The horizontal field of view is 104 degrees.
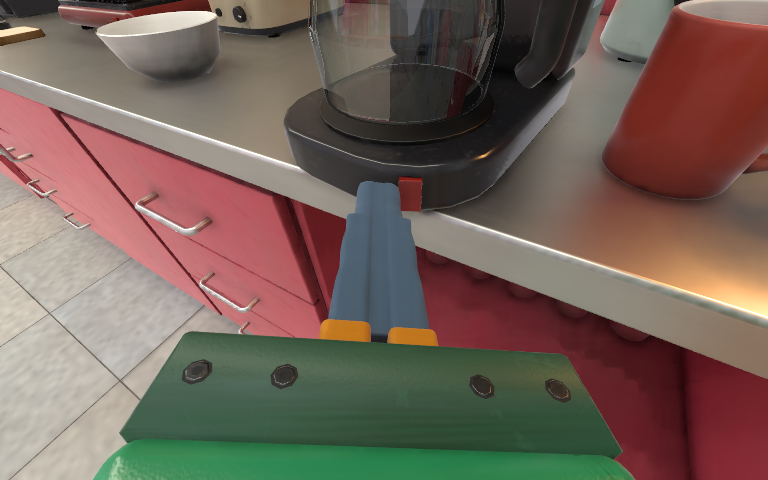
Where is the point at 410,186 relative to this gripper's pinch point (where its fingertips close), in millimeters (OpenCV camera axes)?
(19, -8, 16)

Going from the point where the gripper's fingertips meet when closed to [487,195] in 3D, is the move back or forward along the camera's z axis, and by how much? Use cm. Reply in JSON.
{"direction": "forward", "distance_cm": 4.7}

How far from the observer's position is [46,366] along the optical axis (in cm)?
102.5

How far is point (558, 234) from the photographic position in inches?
7.25

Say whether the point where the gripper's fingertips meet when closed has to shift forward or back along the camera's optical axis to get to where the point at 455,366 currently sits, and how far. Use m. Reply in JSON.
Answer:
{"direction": "back", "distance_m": 0.106}

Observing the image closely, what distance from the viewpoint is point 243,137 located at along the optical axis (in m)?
0.291

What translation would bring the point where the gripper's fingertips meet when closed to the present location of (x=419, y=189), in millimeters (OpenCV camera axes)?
(25, -7, 17)

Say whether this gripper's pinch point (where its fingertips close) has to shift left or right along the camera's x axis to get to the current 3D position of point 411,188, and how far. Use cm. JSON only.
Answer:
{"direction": "right", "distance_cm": 2.0}

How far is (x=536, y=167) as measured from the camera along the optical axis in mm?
235

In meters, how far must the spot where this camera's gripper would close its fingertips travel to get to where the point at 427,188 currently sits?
0.038

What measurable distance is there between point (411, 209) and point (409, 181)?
0.065 feet

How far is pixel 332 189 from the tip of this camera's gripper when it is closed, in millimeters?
85

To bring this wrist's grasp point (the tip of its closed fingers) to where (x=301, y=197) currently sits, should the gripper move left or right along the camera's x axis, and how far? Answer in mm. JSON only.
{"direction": "left", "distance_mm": 70}

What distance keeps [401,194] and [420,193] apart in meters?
0.012

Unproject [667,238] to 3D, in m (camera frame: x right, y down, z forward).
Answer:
(0.166, -0.001, 0.178)

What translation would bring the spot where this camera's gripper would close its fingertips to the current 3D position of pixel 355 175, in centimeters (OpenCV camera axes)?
(-1.5, -1.8, 3.1)

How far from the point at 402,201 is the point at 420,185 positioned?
0.016 m

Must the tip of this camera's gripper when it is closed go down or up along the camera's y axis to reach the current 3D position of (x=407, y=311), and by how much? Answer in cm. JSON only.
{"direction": "down", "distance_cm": 4.4}

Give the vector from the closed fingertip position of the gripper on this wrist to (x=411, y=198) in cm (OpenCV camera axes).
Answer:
(2.1, -0.2, 2.2)

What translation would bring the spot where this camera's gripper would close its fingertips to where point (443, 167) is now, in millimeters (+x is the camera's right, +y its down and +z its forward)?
(39, -19, 13)
